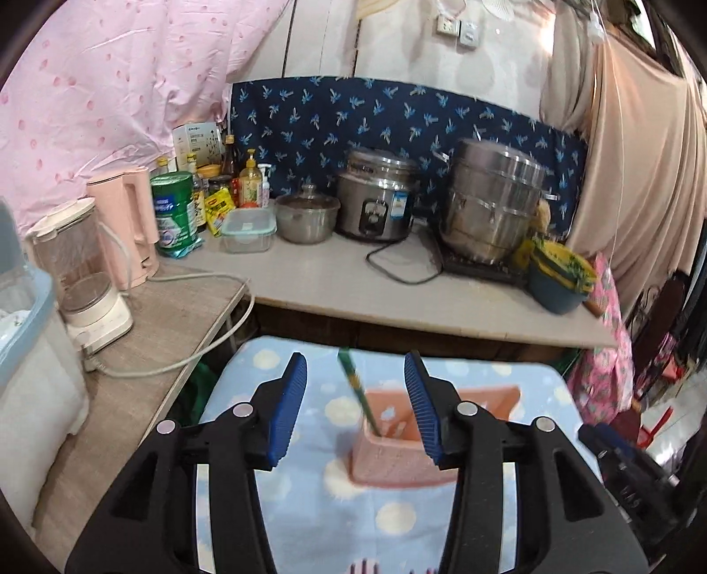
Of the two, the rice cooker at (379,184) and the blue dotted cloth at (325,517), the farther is the rice cooker.
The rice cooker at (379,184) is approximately 23 cm in width.
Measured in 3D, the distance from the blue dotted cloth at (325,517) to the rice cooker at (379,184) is 72 cm.
